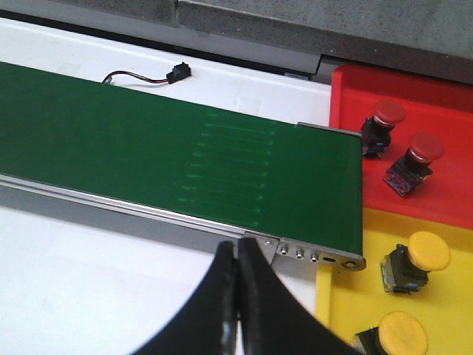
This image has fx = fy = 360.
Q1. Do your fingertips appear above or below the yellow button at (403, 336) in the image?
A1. above

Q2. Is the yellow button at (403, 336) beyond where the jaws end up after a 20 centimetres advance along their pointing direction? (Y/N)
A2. N

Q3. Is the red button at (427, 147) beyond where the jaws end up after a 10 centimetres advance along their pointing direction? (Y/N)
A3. Y

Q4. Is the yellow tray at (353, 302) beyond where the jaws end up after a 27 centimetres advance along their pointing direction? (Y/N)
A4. N

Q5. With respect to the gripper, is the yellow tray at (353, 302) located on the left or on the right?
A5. right

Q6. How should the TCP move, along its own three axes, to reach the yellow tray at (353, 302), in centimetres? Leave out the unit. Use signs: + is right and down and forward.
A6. (+12, +19, +21)

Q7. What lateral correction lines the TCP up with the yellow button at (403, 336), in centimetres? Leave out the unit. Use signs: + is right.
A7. +13

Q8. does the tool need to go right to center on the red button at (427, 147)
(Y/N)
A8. Y

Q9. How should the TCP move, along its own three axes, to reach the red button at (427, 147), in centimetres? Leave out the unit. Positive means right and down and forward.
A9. (+21, +5, +29)

